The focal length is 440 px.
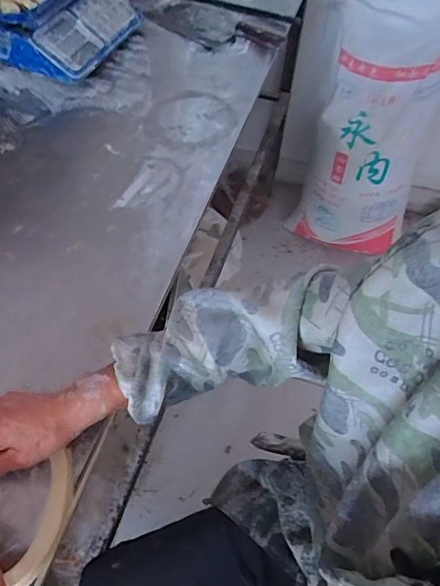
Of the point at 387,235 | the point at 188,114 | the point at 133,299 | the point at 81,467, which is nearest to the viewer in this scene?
the point at 81,467

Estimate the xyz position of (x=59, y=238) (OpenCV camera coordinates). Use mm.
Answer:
(-242, -81, 664)

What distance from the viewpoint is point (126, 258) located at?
649 millimetres

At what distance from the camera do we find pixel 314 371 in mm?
439

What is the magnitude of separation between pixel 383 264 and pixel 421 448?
0.137 metres

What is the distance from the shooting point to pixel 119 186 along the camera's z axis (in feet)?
2.399

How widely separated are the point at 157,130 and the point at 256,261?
2.949 ft

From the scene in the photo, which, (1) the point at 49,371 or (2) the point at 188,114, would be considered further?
(2) the point at 188,114

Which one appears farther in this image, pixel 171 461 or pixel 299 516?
pixel 171 461

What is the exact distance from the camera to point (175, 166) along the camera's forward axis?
29.78 inches

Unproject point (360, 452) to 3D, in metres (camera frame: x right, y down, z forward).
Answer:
(0.135, 0.154, 0.417)

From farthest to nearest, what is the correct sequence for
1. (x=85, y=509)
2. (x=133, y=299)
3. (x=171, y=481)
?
(x=171, y=481), (x=85, y=509), (x=133, y=299)

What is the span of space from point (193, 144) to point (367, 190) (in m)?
0.884

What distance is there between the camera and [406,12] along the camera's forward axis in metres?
1.256

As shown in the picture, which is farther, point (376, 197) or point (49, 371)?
point (376, 197)

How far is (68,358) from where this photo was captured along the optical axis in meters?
0.567

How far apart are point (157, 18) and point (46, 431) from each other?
2.829 feet

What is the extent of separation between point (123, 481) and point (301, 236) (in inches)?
46.28

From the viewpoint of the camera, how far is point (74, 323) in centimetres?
59.6

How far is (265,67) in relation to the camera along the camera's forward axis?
888mm

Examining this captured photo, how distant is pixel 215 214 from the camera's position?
4.725ft

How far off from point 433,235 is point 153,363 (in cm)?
28.2

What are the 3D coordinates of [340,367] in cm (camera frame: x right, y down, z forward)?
(10.4, 6.5, 37.9)
